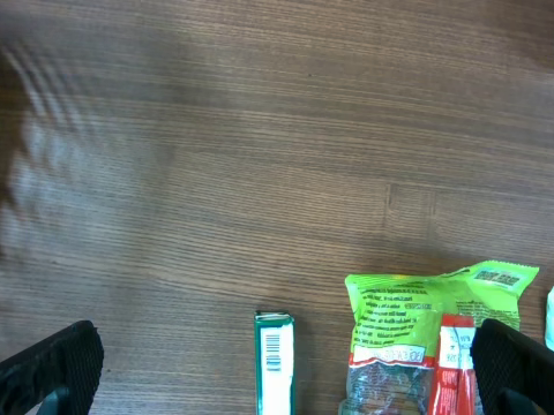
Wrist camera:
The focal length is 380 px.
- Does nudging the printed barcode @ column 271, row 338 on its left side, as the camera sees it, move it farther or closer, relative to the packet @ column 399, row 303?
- closer
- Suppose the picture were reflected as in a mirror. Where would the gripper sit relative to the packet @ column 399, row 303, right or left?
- right
